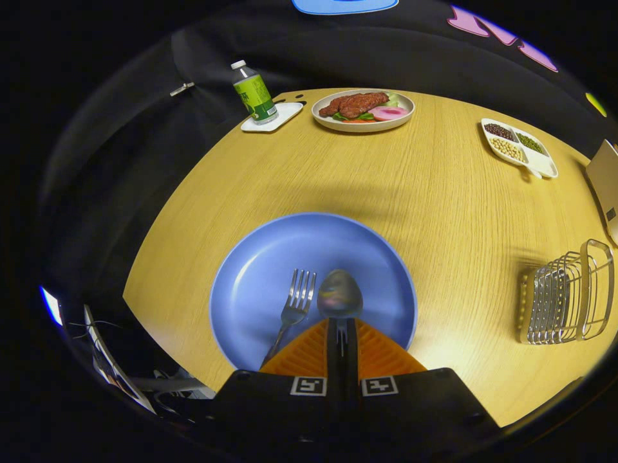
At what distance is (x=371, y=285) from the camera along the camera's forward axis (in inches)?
7.10

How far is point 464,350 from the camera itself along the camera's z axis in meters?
0.126

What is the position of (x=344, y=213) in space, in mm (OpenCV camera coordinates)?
(41, -24, 243)

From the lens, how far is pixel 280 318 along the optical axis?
189mm

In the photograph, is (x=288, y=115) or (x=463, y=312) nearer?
(x=463, y=312)

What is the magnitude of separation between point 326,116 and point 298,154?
0.136m

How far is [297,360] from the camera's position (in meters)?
0.087

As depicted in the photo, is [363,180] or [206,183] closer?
[363,180]

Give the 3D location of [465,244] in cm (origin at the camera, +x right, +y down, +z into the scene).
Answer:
(16.3, 1.5, 17.8)

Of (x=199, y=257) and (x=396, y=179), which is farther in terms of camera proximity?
(x=199, y=257)

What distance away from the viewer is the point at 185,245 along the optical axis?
0.308m

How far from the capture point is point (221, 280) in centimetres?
21.4

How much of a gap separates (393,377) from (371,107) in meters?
0.456

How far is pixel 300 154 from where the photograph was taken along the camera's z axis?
33.4 cm

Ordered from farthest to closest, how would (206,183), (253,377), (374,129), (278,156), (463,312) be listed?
(206,183) → (278,156) → (374,129) → (463,312) → (253,377)

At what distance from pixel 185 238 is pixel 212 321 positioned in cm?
19.4

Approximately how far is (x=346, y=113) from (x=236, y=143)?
257 mm

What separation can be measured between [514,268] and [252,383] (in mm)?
258

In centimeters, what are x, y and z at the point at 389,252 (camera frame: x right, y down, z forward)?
(7.0, 2.1, 17.5)

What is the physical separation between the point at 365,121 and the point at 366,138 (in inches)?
2.09

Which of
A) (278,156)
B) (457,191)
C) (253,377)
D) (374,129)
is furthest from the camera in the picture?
(278,156)

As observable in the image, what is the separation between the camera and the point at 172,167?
2.375ft

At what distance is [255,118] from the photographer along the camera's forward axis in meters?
0.432
